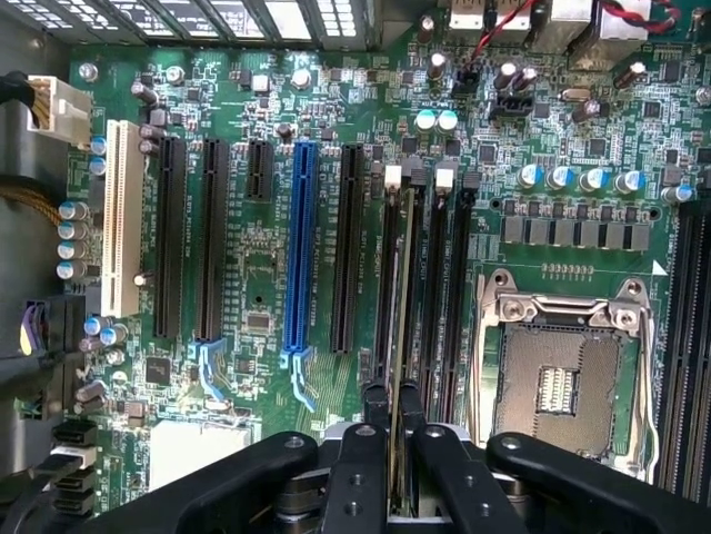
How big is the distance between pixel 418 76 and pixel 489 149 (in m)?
0.04

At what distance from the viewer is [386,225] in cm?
19.1

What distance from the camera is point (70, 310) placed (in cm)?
19.7

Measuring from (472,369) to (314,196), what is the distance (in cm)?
10.3

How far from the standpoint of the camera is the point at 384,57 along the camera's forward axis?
0.623 ft

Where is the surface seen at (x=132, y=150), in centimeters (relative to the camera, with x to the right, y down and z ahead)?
(-9.7, -5.3, 19.1)

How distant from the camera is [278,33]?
0.18 m

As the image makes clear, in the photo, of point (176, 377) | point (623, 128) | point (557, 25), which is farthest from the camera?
point (176, 377)

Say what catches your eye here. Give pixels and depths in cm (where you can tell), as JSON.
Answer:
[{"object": "ram", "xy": [404, 278]}, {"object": "processor socket", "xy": [556, 378], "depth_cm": 18.9}]

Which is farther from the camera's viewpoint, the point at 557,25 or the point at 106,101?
the point at 106,101

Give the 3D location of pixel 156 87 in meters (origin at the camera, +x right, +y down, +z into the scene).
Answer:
(-0.091, -0.085, 0.199)

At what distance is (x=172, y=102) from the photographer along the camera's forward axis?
199mm

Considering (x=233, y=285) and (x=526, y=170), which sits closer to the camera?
(x=526, y=170)

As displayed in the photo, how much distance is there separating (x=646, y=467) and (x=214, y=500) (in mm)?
190

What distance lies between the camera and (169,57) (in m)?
0.20

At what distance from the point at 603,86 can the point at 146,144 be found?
0.20m

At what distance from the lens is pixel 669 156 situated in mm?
182

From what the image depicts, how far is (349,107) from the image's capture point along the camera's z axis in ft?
0.63
